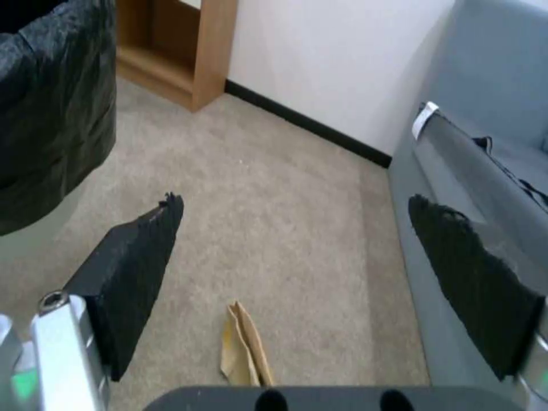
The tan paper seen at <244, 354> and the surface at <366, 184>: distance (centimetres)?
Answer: Roughly 84.4 cm.
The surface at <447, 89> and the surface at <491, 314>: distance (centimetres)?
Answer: Roughly 113.4 cm.
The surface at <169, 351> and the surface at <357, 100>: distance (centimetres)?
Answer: Roughly 109.7 cm.
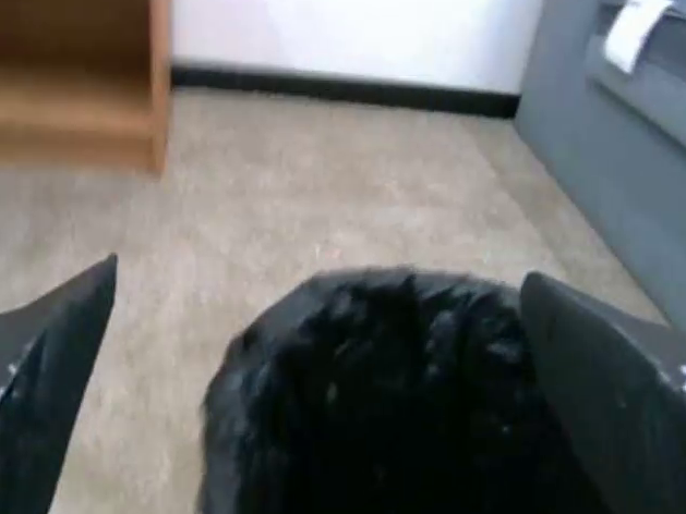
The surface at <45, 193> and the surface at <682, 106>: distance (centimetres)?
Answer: Roughly 98.6 cm.
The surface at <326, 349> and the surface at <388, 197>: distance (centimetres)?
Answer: Roughly 71.5 cm.
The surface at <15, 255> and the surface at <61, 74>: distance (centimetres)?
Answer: Roughly 38.2 cm.
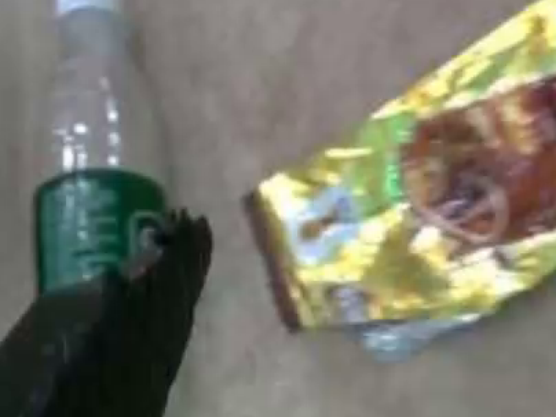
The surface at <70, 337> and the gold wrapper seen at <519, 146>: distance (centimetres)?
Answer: Roughly 18.3 cm.
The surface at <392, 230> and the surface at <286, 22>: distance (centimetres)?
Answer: Roughly 10.7 cm.
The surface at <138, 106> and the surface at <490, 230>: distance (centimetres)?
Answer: Roughly 19.8 cm.
